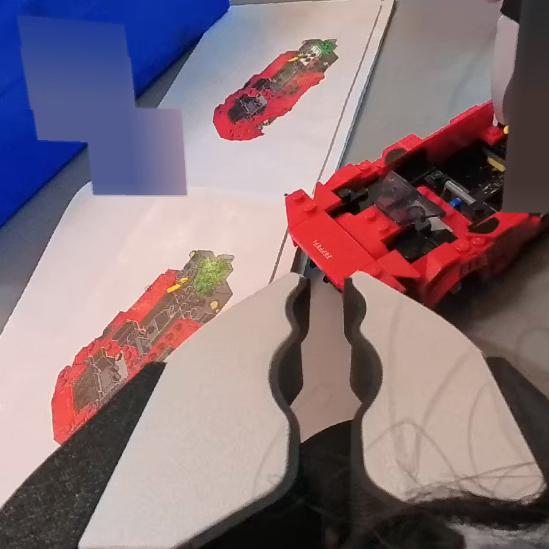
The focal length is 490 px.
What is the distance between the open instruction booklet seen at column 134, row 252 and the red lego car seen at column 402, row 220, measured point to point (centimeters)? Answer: 13.0
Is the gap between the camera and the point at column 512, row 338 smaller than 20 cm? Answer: Yes.
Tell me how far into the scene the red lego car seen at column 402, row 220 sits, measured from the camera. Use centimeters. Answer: 17.8
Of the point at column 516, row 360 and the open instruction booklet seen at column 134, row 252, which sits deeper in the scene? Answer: open instruction booklet seen at column 134, row 252
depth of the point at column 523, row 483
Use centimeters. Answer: 6.5
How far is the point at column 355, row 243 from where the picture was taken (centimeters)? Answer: 17.5
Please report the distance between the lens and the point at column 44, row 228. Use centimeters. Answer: 28.2
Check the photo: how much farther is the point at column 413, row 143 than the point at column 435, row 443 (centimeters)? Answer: 12.8
